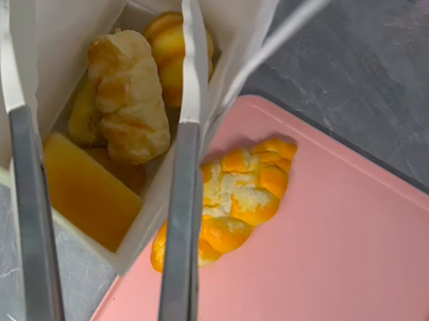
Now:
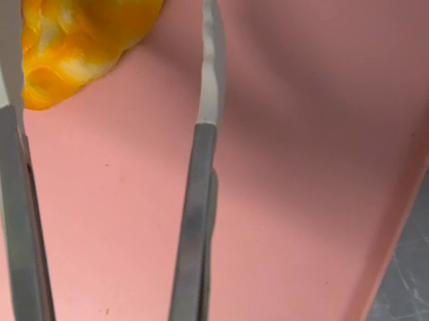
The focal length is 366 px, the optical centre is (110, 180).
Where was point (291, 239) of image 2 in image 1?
out of view
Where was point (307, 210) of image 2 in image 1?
out of view
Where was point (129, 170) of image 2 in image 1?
out of view
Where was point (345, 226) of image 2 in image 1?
out of view
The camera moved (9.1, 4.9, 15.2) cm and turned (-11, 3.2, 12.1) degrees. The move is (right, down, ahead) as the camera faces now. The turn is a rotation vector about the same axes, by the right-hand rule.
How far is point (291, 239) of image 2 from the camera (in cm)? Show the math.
Same point in image 1: out of view, so can't triangulate
Depth by eye ≈ 23.1 cm
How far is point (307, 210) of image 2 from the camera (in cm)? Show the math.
Same point in image 1: out of view, so can't triangulate
Depth by eye ≈ 23.0 cm
